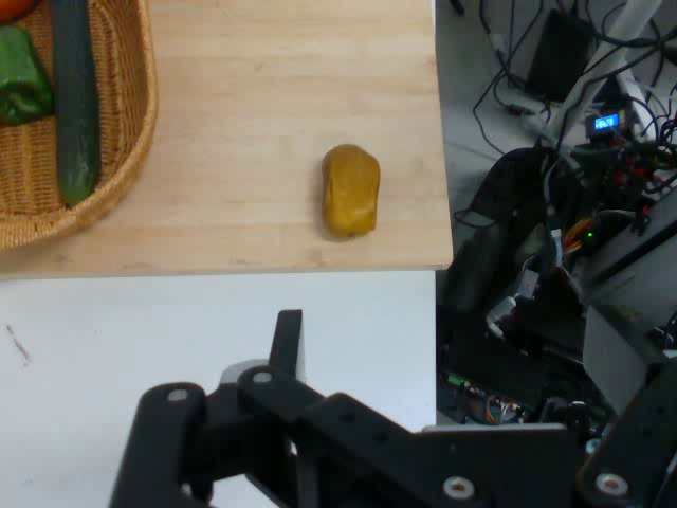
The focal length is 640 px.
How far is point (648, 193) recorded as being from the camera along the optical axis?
90.8cm

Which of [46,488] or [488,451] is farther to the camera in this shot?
[46,488]

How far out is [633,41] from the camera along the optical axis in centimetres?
92.5

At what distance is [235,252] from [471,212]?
2.199 feet

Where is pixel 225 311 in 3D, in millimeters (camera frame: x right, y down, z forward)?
(-108, 56, 608)

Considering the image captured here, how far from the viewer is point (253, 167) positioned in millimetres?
644

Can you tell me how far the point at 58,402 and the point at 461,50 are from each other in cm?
118.7

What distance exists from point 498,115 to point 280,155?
2.892ft

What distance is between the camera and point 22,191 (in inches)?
24.47

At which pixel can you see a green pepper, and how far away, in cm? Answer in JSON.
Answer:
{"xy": [21, 76], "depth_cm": 59.8}

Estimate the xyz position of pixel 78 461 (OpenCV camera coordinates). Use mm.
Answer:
(-226, 182, 562)

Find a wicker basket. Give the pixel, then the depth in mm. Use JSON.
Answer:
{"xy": [128, 128], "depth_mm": 646}

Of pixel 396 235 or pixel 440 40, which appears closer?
pixel 396 235

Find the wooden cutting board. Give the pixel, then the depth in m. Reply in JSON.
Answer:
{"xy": [263, 105], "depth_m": 0.669}

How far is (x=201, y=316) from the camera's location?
23.84 inches

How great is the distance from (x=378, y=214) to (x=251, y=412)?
1.676 feet

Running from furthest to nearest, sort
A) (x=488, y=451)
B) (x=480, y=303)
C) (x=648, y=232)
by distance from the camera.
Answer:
(x=480, y=303) → (x=648, y=232) → (x=488, y=451)

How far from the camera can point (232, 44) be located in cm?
69.2

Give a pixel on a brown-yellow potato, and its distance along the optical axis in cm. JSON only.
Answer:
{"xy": [350, 193], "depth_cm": 59.2}

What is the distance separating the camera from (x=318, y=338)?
0.60 metres

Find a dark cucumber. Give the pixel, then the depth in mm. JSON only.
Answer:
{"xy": [76, 94], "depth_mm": 607}

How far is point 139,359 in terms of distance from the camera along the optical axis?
1.940 ft
